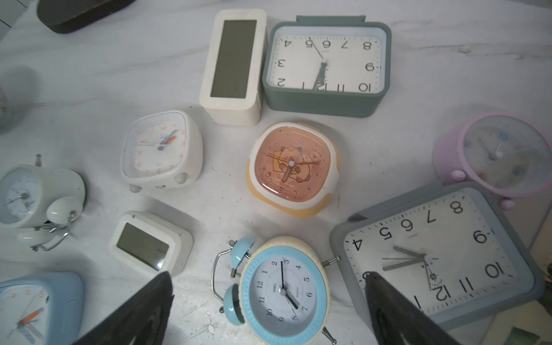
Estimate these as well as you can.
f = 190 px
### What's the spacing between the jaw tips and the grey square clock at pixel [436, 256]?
About 17.7 centimetres

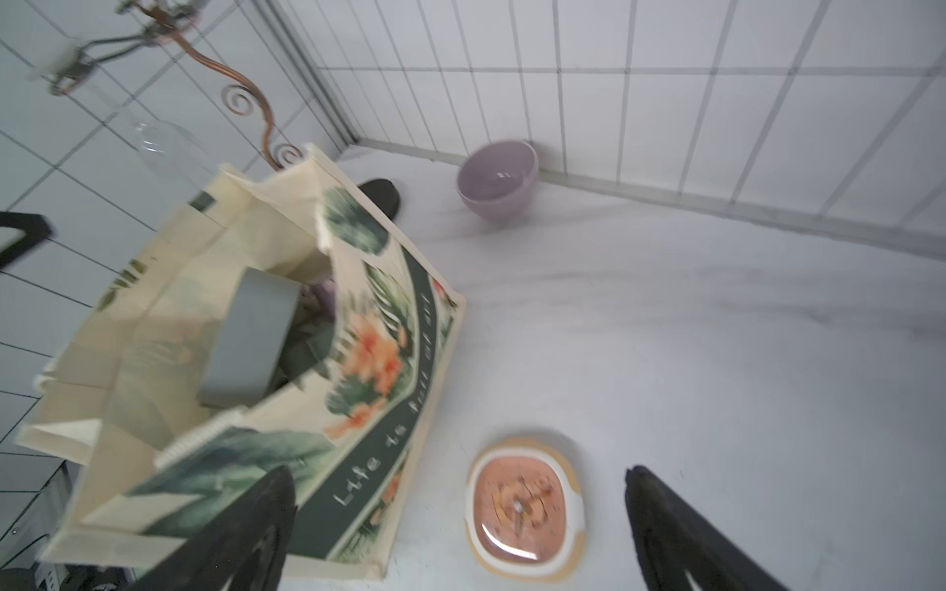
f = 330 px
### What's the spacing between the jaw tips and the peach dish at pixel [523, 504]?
About 23.0 centimetres

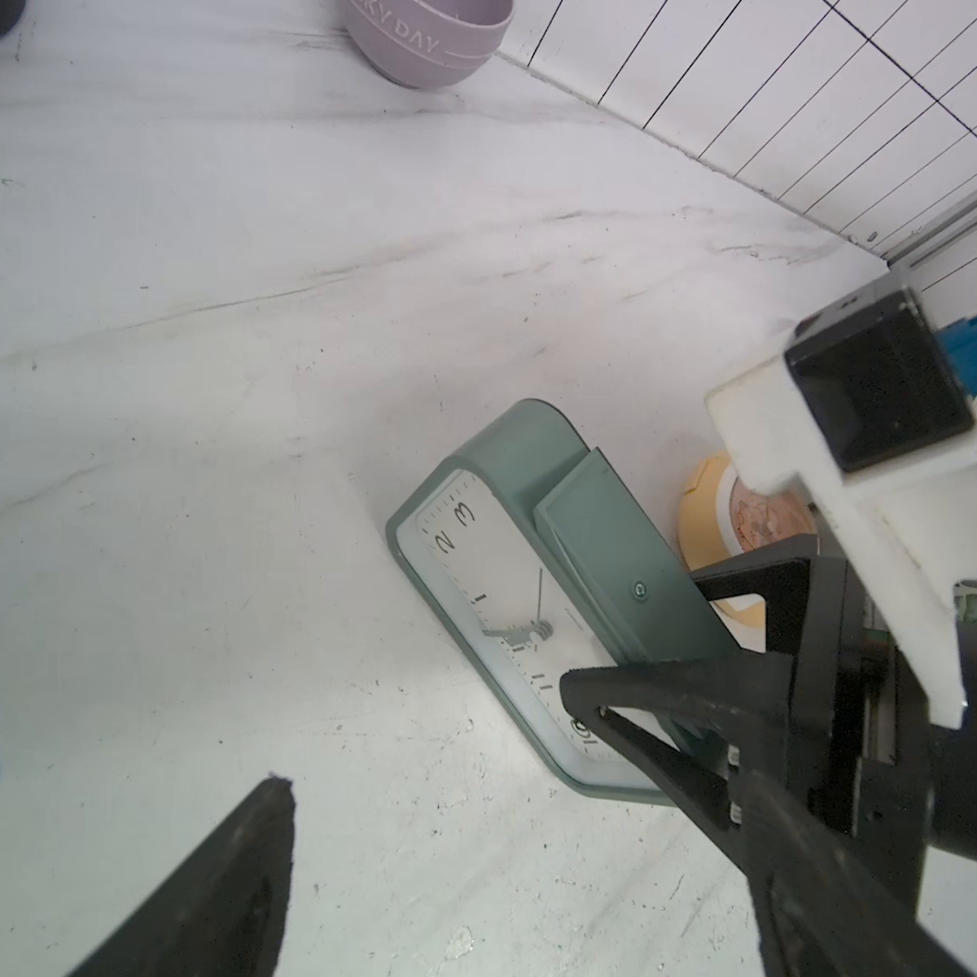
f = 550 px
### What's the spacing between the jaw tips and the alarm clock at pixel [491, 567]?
About 12.1 centimetres

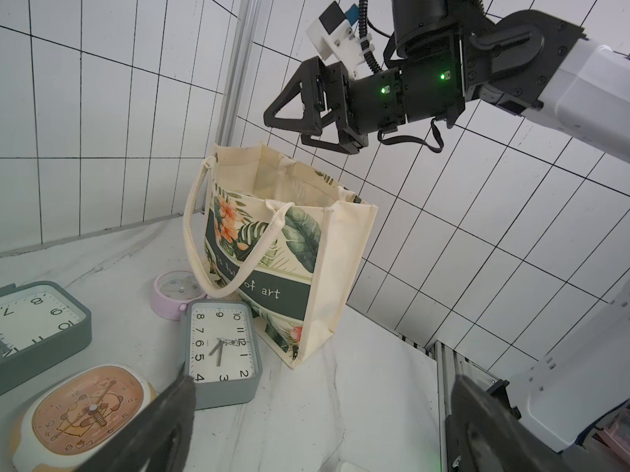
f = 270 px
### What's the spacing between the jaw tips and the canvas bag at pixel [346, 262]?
About 32.9 centimetres

